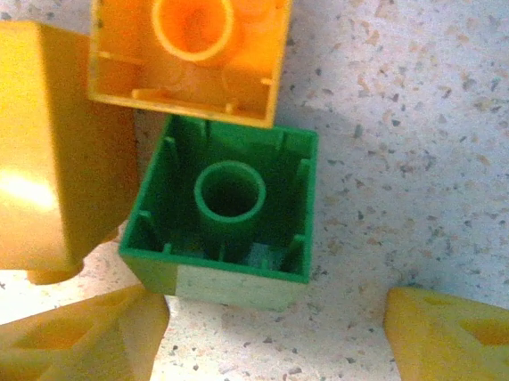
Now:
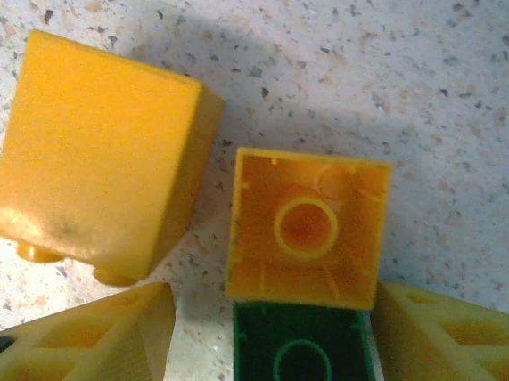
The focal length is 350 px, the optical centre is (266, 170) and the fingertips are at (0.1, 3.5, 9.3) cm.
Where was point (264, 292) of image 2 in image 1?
[138, 97]
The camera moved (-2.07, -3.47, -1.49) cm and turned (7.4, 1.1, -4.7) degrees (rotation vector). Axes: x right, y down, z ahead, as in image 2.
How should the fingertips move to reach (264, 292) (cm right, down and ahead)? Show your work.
In image 1: (138, 97)
Lens distortion: small
Without the rotation = (138, 97) rotated by (-7.4, -1.1, 4.7) degrees = (138, 132)
Parallax in y = 132 − 292 = -160 px
Pixels from centre = 132 − 170 = -38 px
Depth = (focal length × move down − pixels from centre × move ahead) / parallax = (350 × (-3.47) − (-38) × (-1.49)) / (-160) = (-1214.5 − 56.62) / (-160) = -1271.12 / (-160) = 7.9 cm
Right of the camera = (x − centre x) × depth / focal length = (264 − 266) × 7.9 / 350 = 0.0 cm
Down from the camera = (y − centre y) × depth / focal length = (292 − 170) × 7.9 / 350 = 2.8 cm
From the fingertips = (right, down, depth) − fingertips = (0.0, 2.8, 7.9) − (0.1, 3.5, 9.3) = (-0.1, -0.7, -1.4) cm
Between the fingers? maybe
